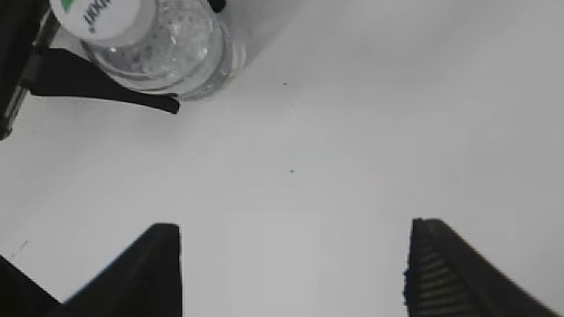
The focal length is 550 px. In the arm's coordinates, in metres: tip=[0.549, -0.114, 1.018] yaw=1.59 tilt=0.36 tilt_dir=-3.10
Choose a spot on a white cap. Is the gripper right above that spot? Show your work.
White cap: pixel (103, 0)
Where the gripper would land: (294, 161)
Error right in the picture ≈ -0.062 m
Error up in the picture ≈ 0.069 m
Picture right, in the arm's axes = (cos(yaw), sin(yaw)) = (cos(1.59), sin(1.59)) = (-0.019, 1.000)
Picture up, in the arm's axes = (-sin(yaw), cos(yaw)) = (-1.000, -0.019)
Move = error right * picture right + error up * picture up = -0.062 * (-0.019, 1.000) + 0.069 * (-1.000, -0.019) = (-0.068, -0.063) m
Target = tip + move = (0.549, -0.114) + (-0.068, -0.063) = (0.481, -0.177) m
Distance to move = sqrt((-0.068)^2 + (-0.063)^2) = 0.093 m
Lined up (within 0.02 m)? 0.093 >= 0.02, so no
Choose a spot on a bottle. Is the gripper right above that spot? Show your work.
Bottle: pixel (146, 25)
Where the gripper would land: (294, 161)
Error right in the picture ≈ -0.052 m
Error up in the picture ≈ 0.064 m
Picture right, in the arm's axes = (cos(yaw), sin(yaw)) = (cos(1.59), sin(1.59)) = (-0.019, 1.000)
Picture up, in the arm's axes = (-sin(yaw), cos(yaw)) = (-1.000, -0.019)
Move = error right * picture right + error up * picture up = -0.052 * (-0.019, 1.000) + 0.064 * (-1.000, -0.019) = (-0.063, -0.053) m
Target = tip + move = (0.549, -0.114) + (-0.063, -0.053) = (0.486, -0.167) m
Distance to move = sqrt((-0.063)^2 + (-0.053)^2) = 0.082 m
Lined up (within 0.02 m)? 0.082 >= 0.02, so no
